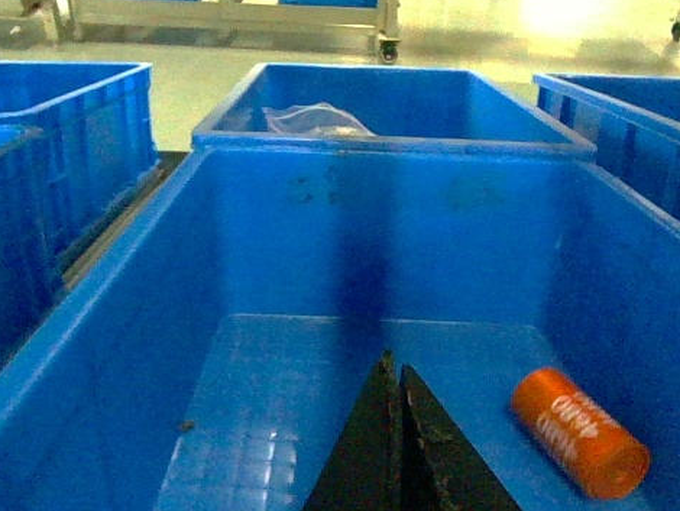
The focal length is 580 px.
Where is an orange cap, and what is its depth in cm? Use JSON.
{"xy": [582, 433], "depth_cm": 34.9}
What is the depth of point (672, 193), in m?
0.553
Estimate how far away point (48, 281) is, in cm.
53.2
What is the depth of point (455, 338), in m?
0.505
